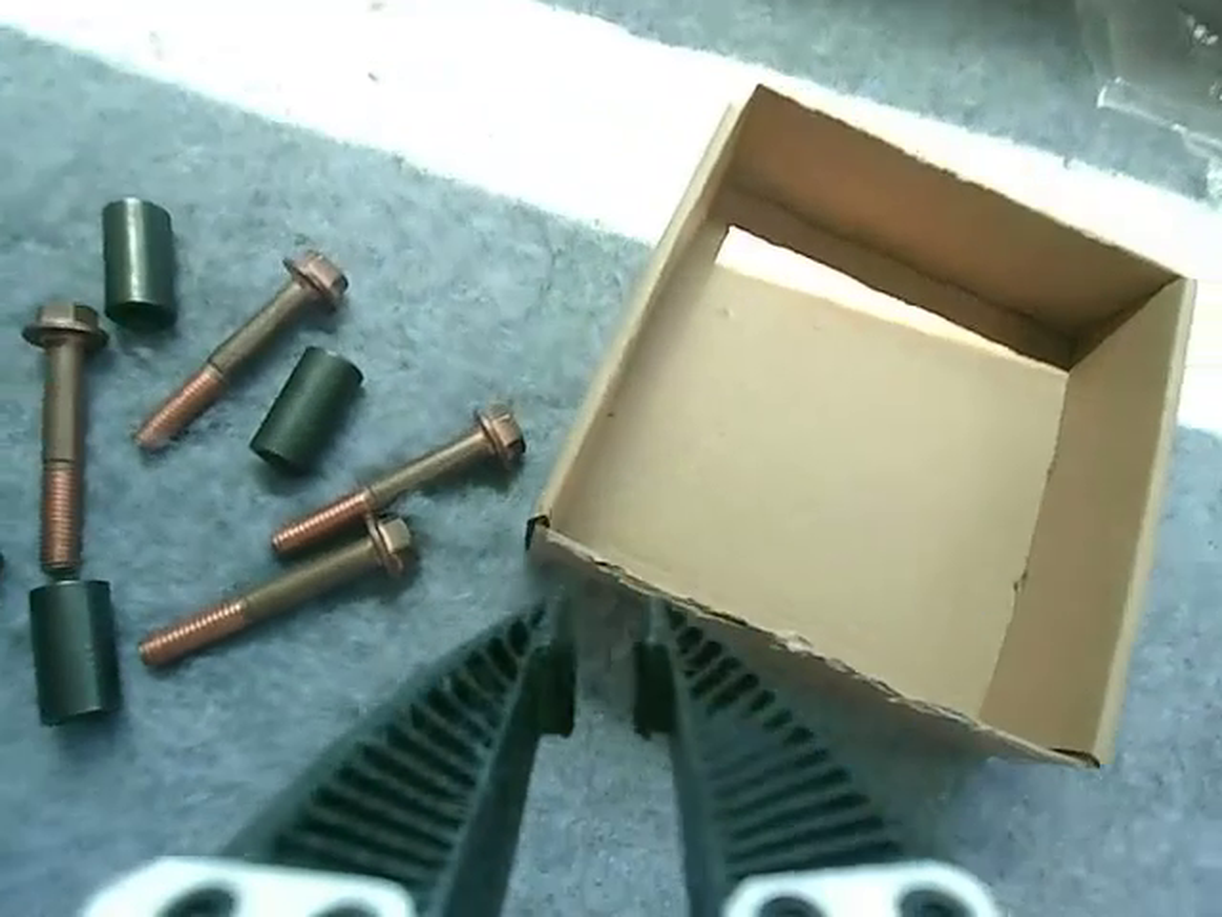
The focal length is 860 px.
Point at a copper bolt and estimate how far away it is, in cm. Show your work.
Pixel: (316, 281)
Endpoints: (163, 402), (333, 265)
Apparent size = √((333 − 163)² + (402 − 265)²) = 218 px
True size ≈ 6.0 cm
Depth = focal length × true size / apparent size = 860 × 6.0 / 218 = 23.7 cm
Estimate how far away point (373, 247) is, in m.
0.267
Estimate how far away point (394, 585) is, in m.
0.240
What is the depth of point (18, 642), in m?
0.222
